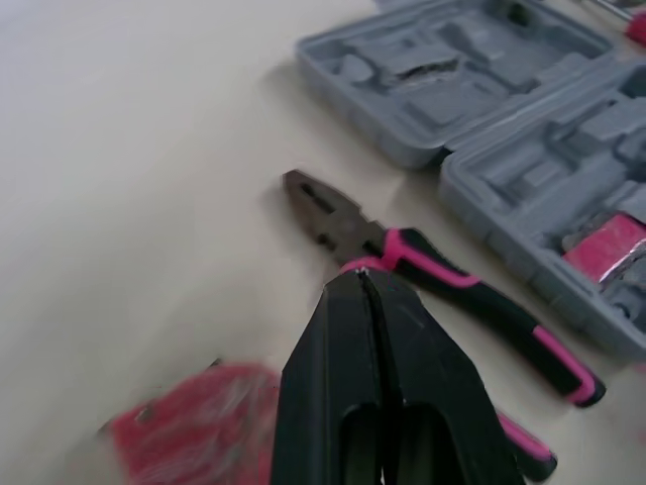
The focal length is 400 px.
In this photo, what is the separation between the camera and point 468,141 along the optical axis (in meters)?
0.205

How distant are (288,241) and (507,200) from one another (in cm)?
10.7

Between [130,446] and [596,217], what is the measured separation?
0.703ft

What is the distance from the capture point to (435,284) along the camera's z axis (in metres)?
0.159

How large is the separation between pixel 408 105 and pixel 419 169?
48 millimetres

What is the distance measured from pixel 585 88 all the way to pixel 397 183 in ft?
0.463

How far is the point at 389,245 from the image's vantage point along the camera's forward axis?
0.165m

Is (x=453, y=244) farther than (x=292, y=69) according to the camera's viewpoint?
No

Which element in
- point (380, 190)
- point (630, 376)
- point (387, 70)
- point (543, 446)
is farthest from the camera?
point (387, 70)

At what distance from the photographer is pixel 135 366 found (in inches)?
5.74

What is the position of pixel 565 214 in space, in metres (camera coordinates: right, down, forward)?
(0.114, -0.013, 0.188)

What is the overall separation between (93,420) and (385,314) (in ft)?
0.393

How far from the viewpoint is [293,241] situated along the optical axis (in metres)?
0.183

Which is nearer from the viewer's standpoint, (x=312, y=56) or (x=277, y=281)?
(x=277, y=281)

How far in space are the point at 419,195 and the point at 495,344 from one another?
0.082 metres

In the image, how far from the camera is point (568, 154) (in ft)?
0.698

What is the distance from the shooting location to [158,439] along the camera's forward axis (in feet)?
0.406

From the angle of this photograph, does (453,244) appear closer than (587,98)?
Yes

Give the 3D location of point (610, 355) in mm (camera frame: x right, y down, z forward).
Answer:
(114, 45, 158)

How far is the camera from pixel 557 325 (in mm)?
165

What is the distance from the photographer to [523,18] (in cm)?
30.3

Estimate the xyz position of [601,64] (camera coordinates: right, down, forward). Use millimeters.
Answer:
(178, -115, 255)

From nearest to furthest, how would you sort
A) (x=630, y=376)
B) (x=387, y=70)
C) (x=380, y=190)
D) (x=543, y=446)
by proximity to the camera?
1. (x=543, y=446)
2. (x=630, y=376)
3. (x=380, y=190)
4. (x=387, y=70)
